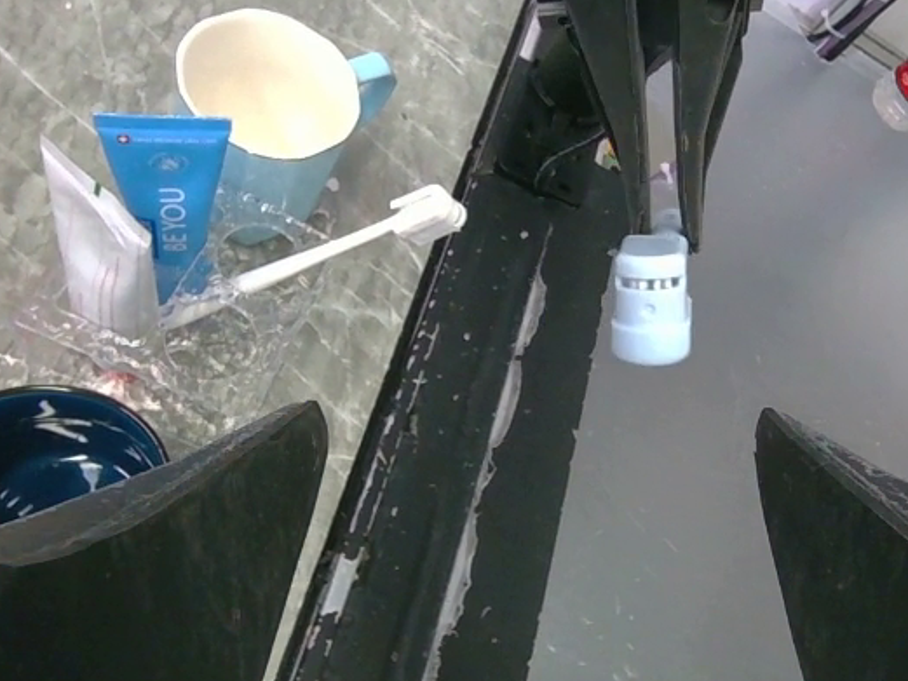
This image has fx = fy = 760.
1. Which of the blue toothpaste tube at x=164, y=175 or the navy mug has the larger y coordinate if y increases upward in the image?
The blue toothpaste tube
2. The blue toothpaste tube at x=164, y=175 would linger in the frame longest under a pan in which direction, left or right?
Left
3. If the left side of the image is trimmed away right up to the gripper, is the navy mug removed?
Yes
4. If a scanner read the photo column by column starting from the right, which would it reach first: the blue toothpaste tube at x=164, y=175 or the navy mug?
The blue toothpaste tube
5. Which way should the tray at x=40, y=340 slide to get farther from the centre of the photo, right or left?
Left
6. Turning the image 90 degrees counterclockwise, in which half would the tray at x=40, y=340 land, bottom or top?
Bottom
